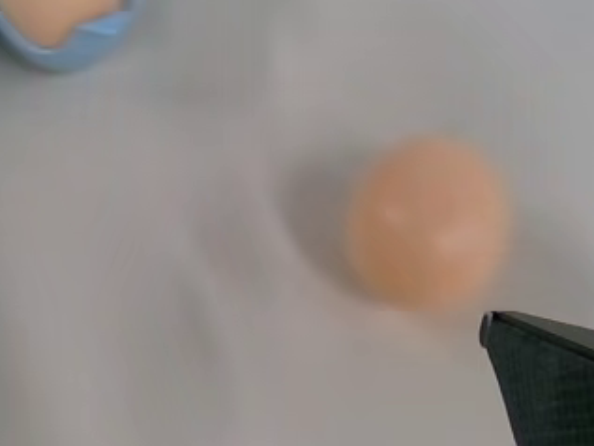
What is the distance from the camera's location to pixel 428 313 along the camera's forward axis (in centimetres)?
21.6

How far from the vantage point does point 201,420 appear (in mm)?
189

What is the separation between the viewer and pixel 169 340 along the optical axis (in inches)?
8.06

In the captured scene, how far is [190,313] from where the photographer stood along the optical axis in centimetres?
21.2

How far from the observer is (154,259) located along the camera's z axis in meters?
0.22

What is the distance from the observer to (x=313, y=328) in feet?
0.70

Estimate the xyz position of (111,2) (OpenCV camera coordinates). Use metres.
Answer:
(-0.064, -0.076, 0.255)

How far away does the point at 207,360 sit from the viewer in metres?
0.20

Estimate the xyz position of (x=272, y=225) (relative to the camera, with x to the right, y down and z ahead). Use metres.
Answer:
(-0.008, 0.001, 0.235)

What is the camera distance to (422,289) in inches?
8.47

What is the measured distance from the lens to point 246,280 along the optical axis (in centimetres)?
22.1

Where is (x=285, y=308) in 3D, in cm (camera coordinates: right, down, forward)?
(-0.4, 2.5, 21.6)
